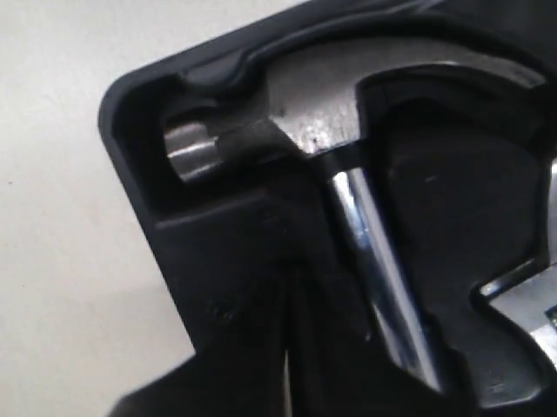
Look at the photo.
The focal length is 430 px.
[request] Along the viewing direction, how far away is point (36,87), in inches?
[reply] Approx. 5.4 inches.
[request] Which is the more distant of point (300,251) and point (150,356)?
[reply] Point (150,356).
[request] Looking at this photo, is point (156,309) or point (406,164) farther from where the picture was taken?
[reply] Point (156,309).
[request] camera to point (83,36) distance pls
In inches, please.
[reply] Approx. 5.2 inches.
